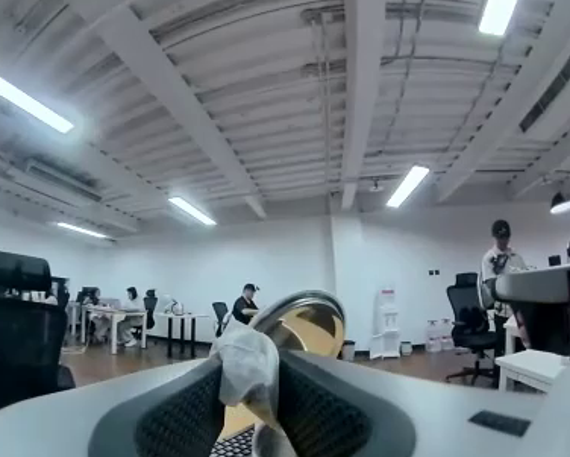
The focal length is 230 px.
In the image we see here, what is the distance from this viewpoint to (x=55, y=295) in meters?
2.444

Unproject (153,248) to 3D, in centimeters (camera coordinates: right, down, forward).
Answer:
(-271.4, 39.0, 425.5)

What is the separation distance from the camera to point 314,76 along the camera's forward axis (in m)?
1.894

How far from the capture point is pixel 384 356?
3.321 metres

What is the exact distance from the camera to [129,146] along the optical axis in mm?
2361

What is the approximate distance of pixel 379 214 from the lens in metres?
4.133

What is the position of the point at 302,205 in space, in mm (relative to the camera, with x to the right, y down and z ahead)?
(332, -431, 4359)

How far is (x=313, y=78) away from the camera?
1.905m

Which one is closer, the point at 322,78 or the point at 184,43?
the point at 184,43

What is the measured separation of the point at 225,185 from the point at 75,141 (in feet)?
7.461

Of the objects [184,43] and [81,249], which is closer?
[184,43]

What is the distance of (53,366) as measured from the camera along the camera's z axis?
1.878 ft

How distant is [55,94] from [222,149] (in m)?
1.870

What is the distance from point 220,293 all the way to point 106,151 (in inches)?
117.50

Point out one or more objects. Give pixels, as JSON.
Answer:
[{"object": "tea bag", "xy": [243, 359]}]

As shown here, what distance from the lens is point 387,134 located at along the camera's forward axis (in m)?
2.740

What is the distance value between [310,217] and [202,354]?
3.054 m

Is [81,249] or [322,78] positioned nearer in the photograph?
[322,78]
